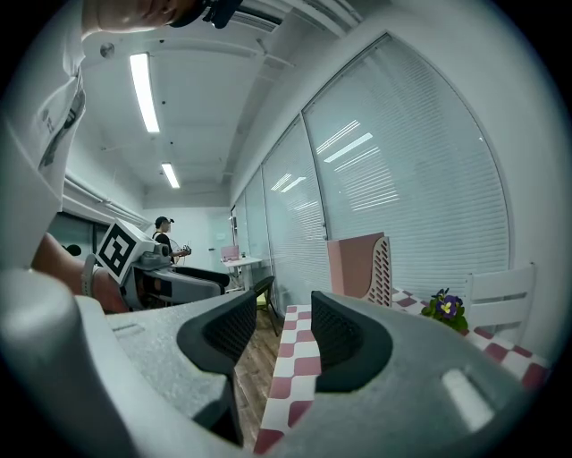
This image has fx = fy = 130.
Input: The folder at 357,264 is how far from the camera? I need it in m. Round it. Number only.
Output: 0.4
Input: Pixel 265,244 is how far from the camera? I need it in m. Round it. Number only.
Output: 2.1
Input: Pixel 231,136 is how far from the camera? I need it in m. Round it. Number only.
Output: 2.5
